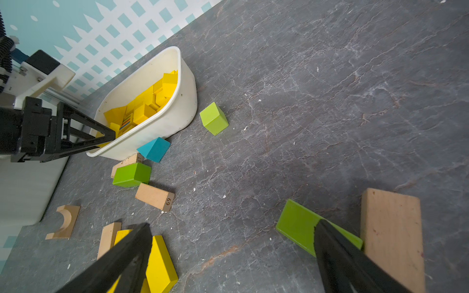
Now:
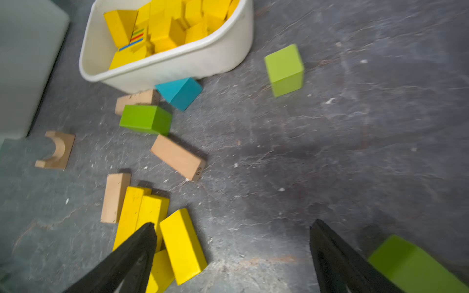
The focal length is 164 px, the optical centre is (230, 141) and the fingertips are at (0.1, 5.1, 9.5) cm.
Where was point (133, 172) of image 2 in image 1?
[123, 220]
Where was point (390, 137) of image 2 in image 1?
[280, 140]
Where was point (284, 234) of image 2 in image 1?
[229, 230]
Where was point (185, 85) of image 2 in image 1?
[156, 143]
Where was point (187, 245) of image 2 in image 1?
[161, 267]
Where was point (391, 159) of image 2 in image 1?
[283, 153]
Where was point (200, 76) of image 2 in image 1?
[167, 135]
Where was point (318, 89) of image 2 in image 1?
[238, 123]
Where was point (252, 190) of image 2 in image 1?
[206, 204]
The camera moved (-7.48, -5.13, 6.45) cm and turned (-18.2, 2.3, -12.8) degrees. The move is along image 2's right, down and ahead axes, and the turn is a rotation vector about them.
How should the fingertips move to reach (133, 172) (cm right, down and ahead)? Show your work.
Same point in image 1: (123, 220)
Lens distortion: small, but non-square pixels can throw off triangulation
Depth ~ 23.6 cm
Right of the camera ~ -13.9 cm
Down from the camera ~ 4.1 cm
From the fingertips = (right, down, depth) - fingertips = (-13.9, 4.1, 23.6) - (0.1, 5.1, 9.5) = (-14.0, -1.0, 14.1) cm
Is that point where the fingertips would close? no
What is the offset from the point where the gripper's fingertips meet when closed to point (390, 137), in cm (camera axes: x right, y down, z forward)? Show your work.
Same point in image 1: (280, 140)
Lens distortion: small
Corrected for the turn = (280, 140) rotated by (18.2, -2.3, 12.8) degrees = (280, 98)
Disparity in x = 280 - 390 = -110 px
Pixels from centre = 280 - 230 = 50 px
Depth = (focal length * move right - pixels from centre * move ahead) / disparity = (164 * (-7.48) - 50 * 6.45) / (-110) = (-1226.72 - 322.5) / (-110) = -1549.22 / (-110) = 14.1 cm
Right of the camera = (x - centre x) * depth / focal length = (390 - 230) * 14.1 / 164 = 13.8 cm
Down from the camera = (y - centre y) * depth / focal length = (137 - 141) * 14.1 / 164 = -0.3 cm
From the fingertips = (right, down, depth) - fingertips = (13.8, -0.3, 14.1) - (0.1, 5.1, 9.5) = (13.7, -5.4, 4.6) cm
Is that point where the fingertips would close? no
